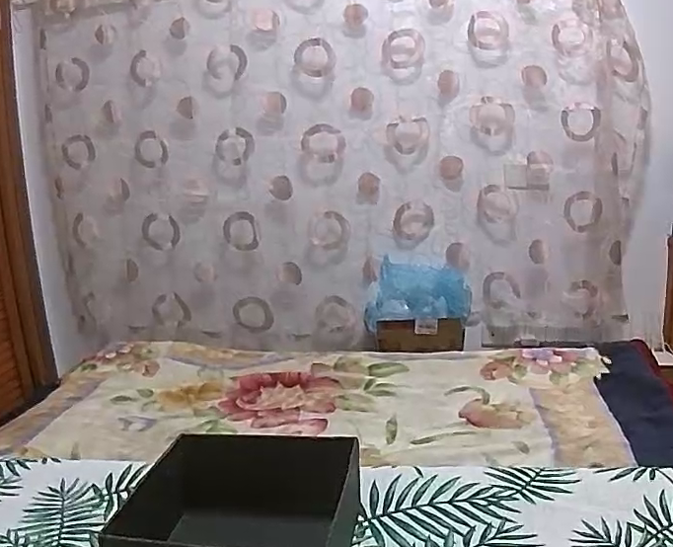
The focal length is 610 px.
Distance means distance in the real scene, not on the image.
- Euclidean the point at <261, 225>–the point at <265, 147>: 0.30 m
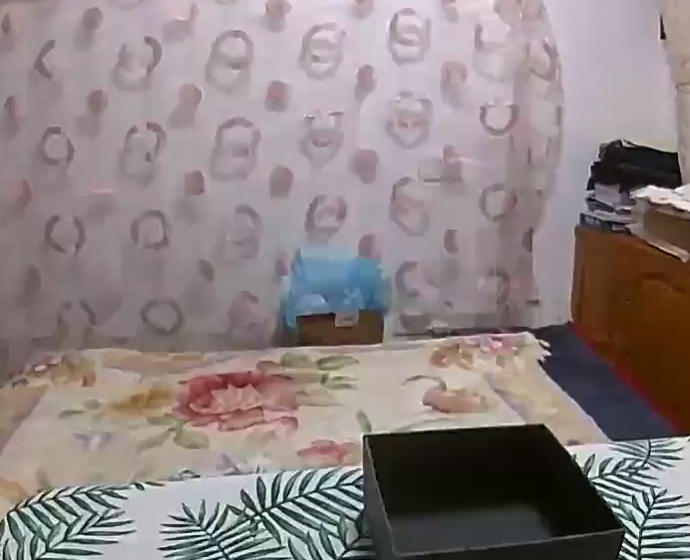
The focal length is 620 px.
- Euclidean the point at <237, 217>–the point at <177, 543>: 1.89 m
